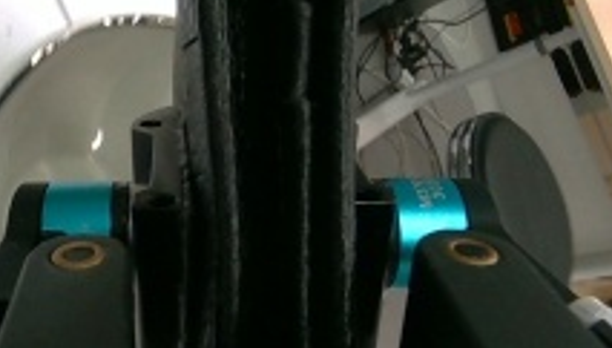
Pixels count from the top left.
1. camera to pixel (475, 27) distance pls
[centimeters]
250.5
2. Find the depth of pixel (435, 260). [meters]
0.079
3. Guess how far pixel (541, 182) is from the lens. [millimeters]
1081
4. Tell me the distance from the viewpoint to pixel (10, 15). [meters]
0.268
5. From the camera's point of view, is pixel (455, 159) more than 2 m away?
no
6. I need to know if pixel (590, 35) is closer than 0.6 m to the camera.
no
